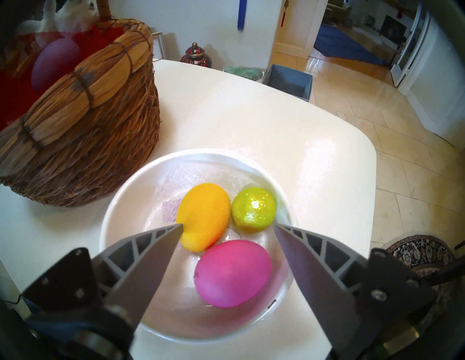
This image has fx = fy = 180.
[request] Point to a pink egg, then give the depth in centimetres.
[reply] x=232, y=272, 10 cm
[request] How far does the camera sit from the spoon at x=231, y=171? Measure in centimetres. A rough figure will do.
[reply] Not in this picture.
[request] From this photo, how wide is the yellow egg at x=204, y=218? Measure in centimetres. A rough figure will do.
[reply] 4
